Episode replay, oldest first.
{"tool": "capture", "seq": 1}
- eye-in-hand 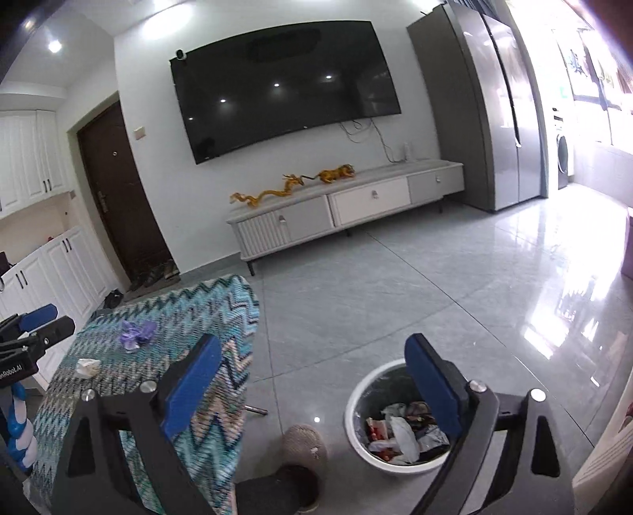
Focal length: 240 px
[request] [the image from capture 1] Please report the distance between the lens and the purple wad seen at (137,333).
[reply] 37 cm, roughly.
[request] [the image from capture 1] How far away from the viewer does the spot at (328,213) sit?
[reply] It's roughly 151 cm from the lens.
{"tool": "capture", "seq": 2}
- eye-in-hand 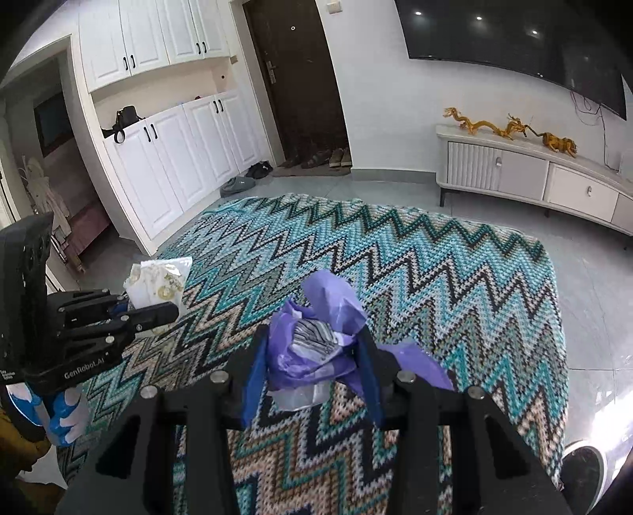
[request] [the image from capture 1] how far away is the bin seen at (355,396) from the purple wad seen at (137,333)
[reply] Estimated: 44 cm.
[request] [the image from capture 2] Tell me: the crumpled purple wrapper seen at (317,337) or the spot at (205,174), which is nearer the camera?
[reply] The crumpled purple wrapper seen at (317,337) is closest.
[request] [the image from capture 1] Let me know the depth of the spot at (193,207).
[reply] Roughly 155 cm.
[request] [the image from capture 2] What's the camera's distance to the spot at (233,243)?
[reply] The depth is 36 cm.
